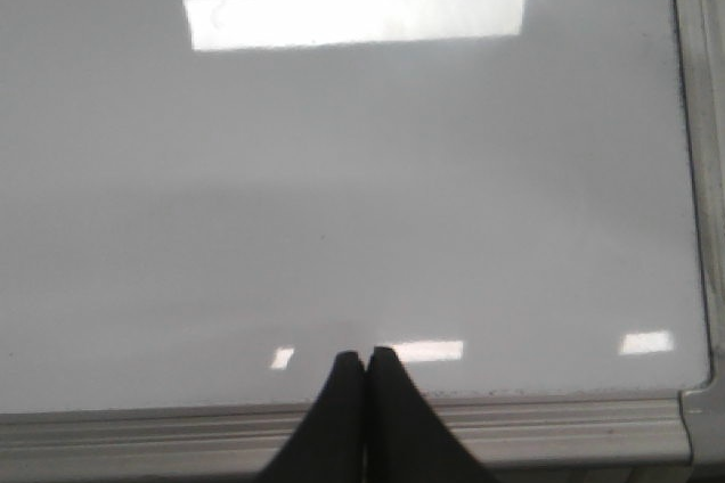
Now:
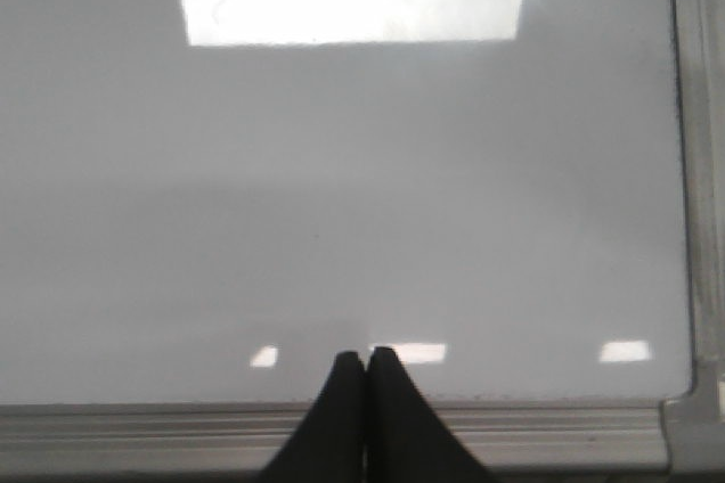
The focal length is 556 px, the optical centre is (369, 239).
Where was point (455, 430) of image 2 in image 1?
[466, 426]
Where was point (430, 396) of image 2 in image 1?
[443, 394]
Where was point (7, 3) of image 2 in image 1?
[9, 16]
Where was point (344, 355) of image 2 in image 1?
on the gripper
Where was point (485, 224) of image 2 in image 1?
[489, 220]
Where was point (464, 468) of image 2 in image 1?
on the gripper
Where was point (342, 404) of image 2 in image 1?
on the gripper
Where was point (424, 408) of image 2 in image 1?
on the gripper
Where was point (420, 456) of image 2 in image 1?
on the gripper
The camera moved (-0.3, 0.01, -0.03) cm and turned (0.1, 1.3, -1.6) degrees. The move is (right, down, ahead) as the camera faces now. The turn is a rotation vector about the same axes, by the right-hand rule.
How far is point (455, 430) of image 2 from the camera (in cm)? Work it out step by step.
Same point in image 1: (466, 426)
Lens distortion: small
Without the rotation = (466, 426) rotated by (-0.1, -1.3, 1.6) degrees = (448, 429)
Parallax in x = 448 − 455 = -7 px, too small to triangulate
Estimated depth ≈ 19.6 cm
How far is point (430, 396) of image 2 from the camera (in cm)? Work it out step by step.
Same point in image 1: (443, 394)
Lens distortion: small
Without the rotation = (443, 394) rotated by (-0.1, -1.3, 1.6) degrees = (426, 396)
Parallax in x = 426 − 430 = -4 px, too small to triangulate
Estimated depth ≈ 20.5 cm
